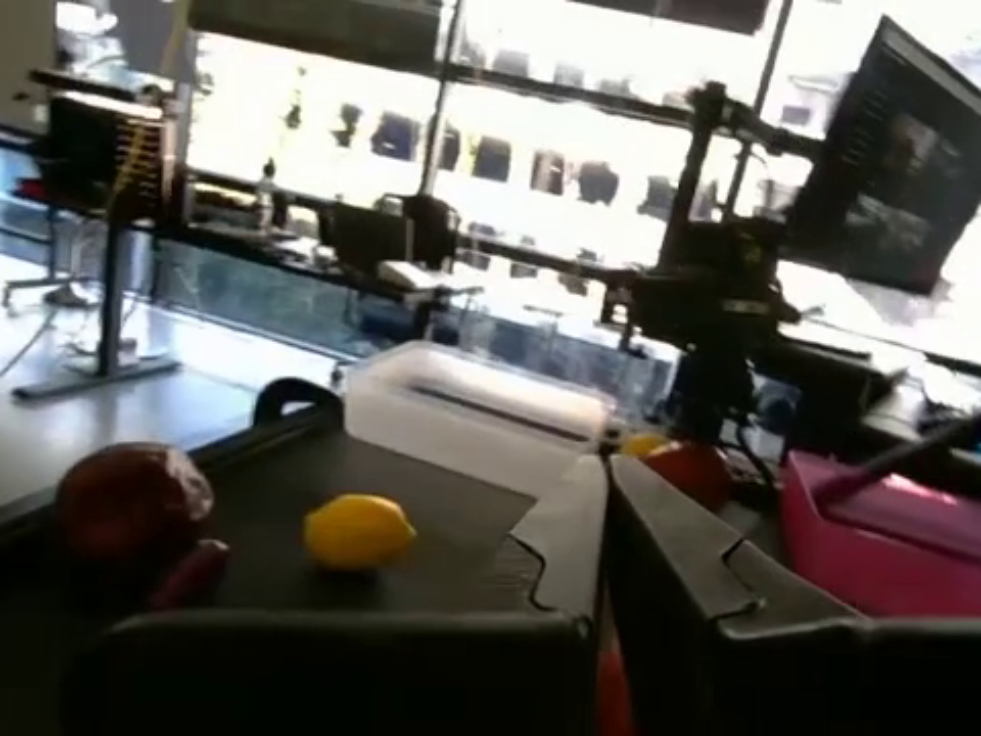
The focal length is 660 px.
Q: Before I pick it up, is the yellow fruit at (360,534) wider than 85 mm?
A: nope
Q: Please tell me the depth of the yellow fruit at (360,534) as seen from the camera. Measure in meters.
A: 0.421 m
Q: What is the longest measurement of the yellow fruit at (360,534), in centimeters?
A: 7.1 cm
